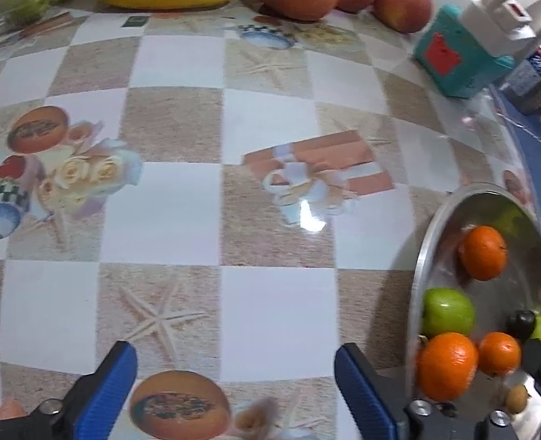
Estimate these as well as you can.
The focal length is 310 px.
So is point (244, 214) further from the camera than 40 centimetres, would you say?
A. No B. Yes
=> A. No
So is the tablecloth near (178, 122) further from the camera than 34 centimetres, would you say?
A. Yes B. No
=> B. No
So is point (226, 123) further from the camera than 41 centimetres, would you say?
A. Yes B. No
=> B. No
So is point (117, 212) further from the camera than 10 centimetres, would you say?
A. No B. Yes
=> B. Yes
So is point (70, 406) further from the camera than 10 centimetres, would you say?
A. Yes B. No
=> B. No
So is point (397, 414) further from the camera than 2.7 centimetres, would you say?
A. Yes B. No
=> A. Yes
